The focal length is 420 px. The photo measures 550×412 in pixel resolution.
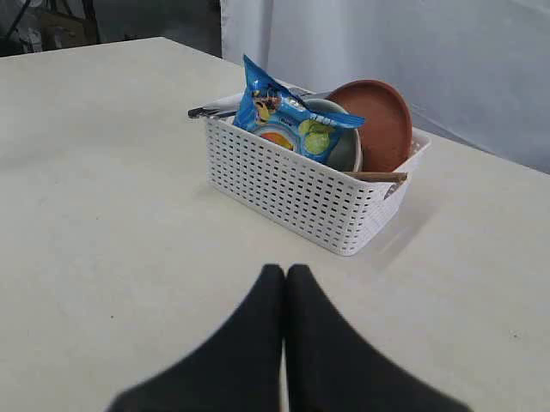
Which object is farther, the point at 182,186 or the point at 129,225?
the point at 182,186

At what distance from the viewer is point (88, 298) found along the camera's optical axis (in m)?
0.34

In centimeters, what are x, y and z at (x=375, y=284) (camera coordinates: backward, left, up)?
(-38.6, -9.2, -8.7)

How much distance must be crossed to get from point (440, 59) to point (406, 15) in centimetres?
11.6

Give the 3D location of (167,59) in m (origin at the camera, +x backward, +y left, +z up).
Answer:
(-0.883, 0.222, 0.270)

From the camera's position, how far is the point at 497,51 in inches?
31.58

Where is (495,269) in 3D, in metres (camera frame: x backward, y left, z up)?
(-0.421, -0.218, -0.079)

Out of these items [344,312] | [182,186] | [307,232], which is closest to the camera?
[344,312]

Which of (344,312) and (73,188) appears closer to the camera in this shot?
(344,312)

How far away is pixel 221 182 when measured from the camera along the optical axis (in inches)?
18.78

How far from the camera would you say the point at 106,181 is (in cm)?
48.5

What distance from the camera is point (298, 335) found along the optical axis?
0.08m

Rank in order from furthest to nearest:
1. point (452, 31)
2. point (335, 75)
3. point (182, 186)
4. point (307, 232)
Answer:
point (335, 75) > point (452, 31) > point (182, 186) > point (307, 232)

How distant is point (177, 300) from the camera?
348 millimetres

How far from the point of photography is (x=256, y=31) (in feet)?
3.58

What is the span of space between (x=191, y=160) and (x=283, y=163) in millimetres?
190

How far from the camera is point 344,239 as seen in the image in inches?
15.41

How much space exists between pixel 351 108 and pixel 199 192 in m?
0.19

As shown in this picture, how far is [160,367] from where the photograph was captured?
0.30 meters

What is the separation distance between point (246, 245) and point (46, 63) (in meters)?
0.61

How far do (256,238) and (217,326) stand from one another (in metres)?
0.11

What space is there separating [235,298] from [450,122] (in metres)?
0.73

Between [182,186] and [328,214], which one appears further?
[182,186]
